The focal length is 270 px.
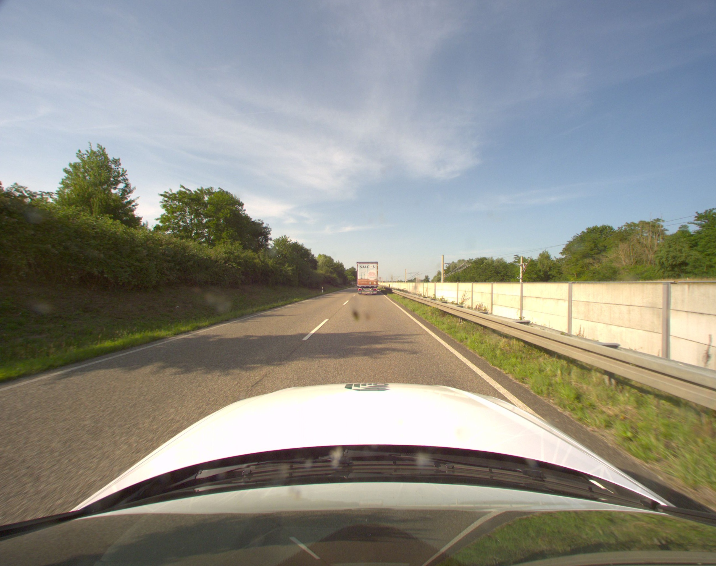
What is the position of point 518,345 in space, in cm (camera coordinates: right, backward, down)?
(331, -569, 135)

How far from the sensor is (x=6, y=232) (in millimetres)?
9114

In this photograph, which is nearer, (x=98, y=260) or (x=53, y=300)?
(x=53, y=300)

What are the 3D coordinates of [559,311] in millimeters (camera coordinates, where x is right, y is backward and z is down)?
(12299, -16758, 1865)

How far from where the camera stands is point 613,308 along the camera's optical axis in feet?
42.8

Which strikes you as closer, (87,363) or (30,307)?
(87,363)

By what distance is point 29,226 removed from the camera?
9.96 m

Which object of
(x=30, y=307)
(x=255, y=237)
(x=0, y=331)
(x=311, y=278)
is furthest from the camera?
(x=255, y=237)

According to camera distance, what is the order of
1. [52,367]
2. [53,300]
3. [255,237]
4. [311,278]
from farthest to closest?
[255,237] > [311,278] > [53,300] > [52,367]

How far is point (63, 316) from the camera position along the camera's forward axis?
8.49 metres

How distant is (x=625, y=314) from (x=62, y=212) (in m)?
26.8

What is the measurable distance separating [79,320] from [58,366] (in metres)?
5.08

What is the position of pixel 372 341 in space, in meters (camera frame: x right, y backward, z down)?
(0.26, -7.08, 1.56)

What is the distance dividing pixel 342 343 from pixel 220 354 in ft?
9.17

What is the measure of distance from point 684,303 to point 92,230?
25.5 m

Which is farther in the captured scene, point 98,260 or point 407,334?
point 98,260

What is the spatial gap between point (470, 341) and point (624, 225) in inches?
3448

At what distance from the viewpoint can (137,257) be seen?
43.0 ft

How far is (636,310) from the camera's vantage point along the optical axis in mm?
11946

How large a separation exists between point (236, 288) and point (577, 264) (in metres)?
91.8

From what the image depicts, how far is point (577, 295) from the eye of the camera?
1537cm

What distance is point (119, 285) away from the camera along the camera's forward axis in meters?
11.2

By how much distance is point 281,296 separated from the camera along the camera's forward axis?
27356 mm
